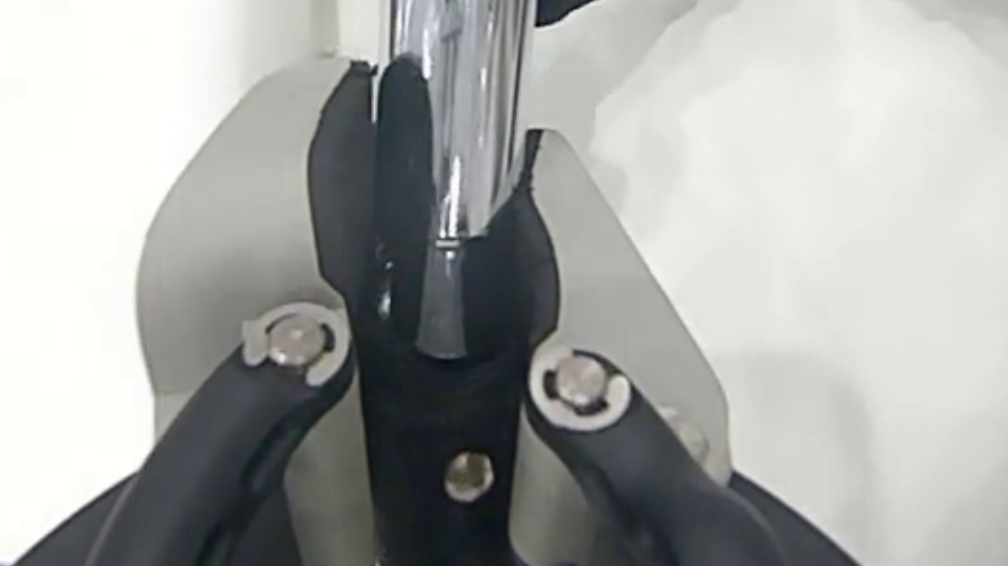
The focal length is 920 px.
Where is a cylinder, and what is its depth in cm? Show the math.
Position in the image: (460, 8)
Edge pixels: (377, 147), (523, 156)
Size in the image = sqrt((523 - 377)^2 + (156 - 147)^2) = 146 px
Real size ≈ 1.7 cm
Depth = focal length * real size / size in the image = 920 * 1.7 / 146 = 10.7 cm
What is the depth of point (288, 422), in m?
0.082
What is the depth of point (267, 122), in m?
0.109
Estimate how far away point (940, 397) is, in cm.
16.6
